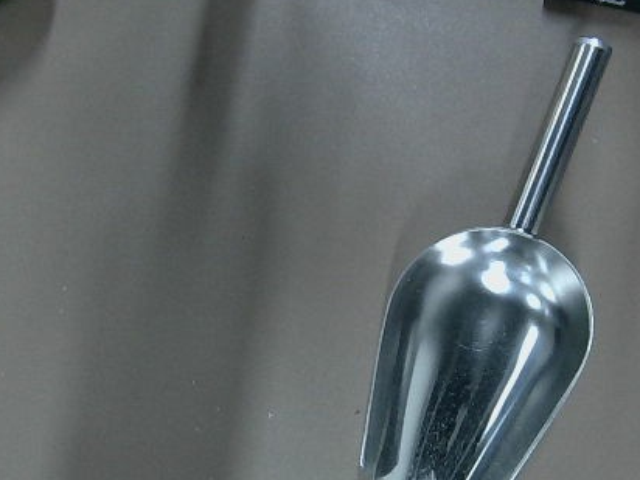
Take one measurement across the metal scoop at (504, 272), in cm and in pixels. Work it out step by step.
True size ≈ 8.0 cm
Edge pixels: (449, 238), (592, 327)
Apparent size = sqrt((592 - 449)^2 + (327 - 238)^2) = 168 px
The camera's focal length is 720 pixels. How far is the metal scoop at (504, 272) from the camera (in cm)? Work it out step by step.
Distance = focal length * true size / apparent size = 720 * 8.0 / 168 = 34.3 cm
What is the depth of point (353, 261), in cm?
37.9
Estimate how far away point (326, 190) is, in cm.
38.0
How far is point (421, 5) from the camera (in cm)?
38.5
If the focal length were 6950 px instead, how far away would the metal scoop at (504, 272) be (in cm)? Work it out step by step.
Distance = focal length * true size / apparent size = 6950 * 8.0 / 168 = 331.0 cm
